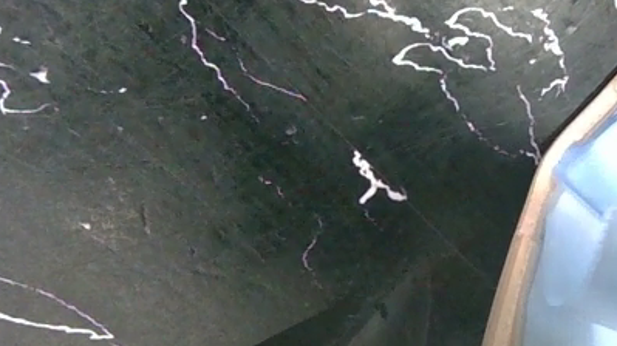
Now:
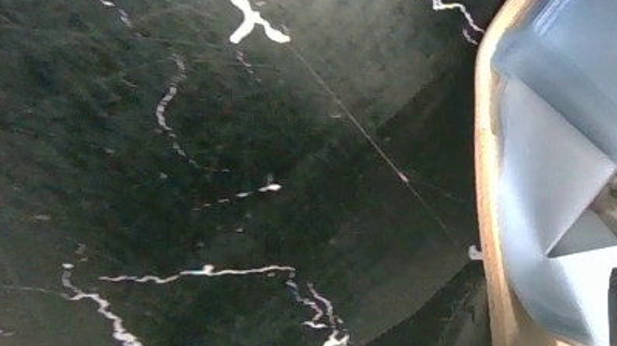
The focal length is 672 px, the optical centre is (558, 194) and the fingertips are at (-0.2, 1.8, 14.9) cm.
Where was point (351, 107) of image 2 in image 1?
[461, 247]
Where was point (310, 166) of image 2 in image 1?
[425, 293]
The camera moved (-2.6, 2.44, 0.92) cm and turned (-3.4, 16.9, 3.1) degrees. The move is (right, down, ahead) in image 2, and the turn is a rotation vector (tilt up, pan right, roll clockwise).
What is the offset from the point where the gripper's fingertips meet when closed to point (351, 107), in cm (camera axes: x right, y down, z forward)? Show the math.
Match in image 1: (461, 247)
Lens distortion: small
Without the rotation = (461, 247) rotated by (3.4, -16.9, -3.1) degrees = (246, 221)
Parallax in y = 221 - 107 = 114 px
Pixels from centre = 221 - 194 = 27 px
Depth = (focal length * move down - pixels from centre * move ahead) / parallax = (672 * 2.44 - 27 * 0.92) / 114 = (1639.68 - 24.84) / 114 = 1614.84 / 114 = 14.2 cm
Right of the camera = (x - centre x) * depth / focal length = (351 - 558) * 14.2 / 672 = -4.4 cm
Down from the camera = (y - centre y) * depth / focal length = (107 - 194) * 14.2 / 672 = -1.8 cm
Offset = (right, down, depth) - fingertips = (-4.4, -1.8, 14.2) - (-0.2, 1.8, 14.9) = (-4.2, -3.6, -0.7) cm
If I closed now, would that point be between the fingertips? no
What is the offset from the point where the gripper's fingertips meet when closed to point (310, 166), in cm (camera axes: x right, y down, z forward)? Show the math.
Match in image 1: (425, 293)
Lens distortion: small
Without the rotation = (425, 293) rotated by (3.4, -16.9, -3.1) degrees = (207, 274)
Parallax in y = 274 - 166 = 108 px
Pixels from centre = 274 - 194 = 80 px
Depth = (focal length * move down - pixels from centre * move ahead) / parallax = (672 * 2.44 - 80 * 0.92) / 108 = (1639.68 - 73.6) / 108 = 1566.08 / 108 = 14.5 cm
Right of the camera = (x - centre x) * depth / focal length = (310 - 558) * 14.5 / 672 = -5.4 cm
Down from the camera = (y - centre y) * depth / focal length = (166 - 194) * 14.5 / 672 = -0.6 cm
Offset = (right, down, depth) - fingertips = (-5.4, -0.6, 14.5) - (-0.2, 1.8, 14.9) = (-5.2, -2.4, -0.4) cm
If I closed now, would that point be between the fingertips? no
